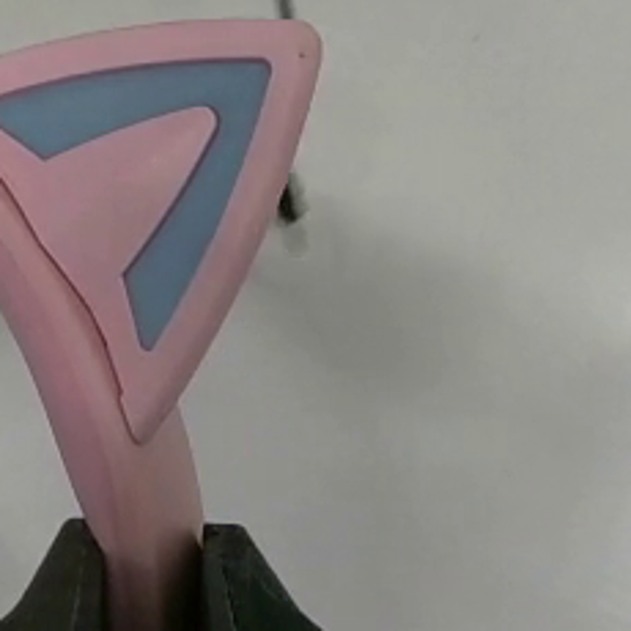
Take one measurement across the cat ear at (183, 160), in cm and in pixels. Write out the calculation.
Physical span ≈ 3.8 cm
Edge pixels: (47, 251), (316, 72)
Span in pixels = √((316 − 47)² + (251 − 72)²) = 323 px
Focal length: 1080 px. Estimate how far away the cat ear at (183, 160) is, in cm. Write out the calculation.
Depth = focal length × physical span / span in pixels = 1080 × 3.8 / 323 = 12.7 cm
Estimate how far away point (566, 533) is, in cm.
33.5
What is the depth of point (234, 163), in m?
0.12
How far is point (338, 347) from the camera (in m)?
0.36
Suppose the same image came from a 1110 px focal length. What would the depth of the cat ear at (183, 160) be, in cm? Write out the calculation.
Depth = focal length × physical span / span in pixels = 1110 × 3.8 / 323 = 13.1 cm
